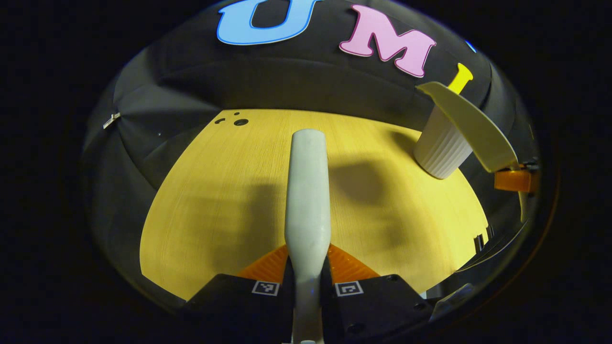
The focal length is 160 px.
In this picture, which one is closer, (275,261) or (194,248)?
(275,261)

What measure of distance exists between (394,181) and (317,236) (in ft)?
1.152

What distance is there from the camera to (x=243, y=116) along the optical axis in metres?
0.533

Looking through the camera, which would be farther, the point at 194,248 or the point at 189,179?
the point at 189,179

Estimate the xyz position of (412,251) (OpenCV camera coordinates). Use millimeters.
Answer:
(223, 179, 223)

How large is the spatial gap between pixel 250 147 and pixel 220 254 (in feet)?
1.025

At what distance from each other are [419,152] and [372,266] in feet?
1.502

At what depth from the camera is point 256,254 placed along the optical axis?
0.208 m

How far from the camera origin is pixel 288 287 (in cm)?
7.2

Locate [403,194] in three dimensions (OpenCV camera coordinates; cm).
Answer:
(25.3, 5.6, 33.3)

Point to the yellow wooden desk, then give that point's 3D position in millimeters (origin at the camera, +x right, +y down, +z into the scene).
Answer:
[215, 191], at (-193, 39, 285)

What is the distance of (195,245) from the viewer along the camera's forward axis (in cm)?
19.5

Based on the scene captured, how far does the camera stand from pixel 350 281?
0.075 m

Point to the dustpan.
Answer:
(466,126)

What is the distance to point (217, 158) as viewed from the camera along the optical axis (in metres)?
0.355

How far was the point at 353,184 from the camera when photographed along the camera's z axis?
0.343 metres

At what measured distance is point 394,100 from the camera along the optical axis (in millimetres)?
492

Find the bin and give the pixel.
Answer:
[440, 148]

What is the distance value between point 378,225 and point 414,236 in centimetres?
10.1

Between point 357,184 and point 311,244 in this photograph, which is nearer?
point 311,244
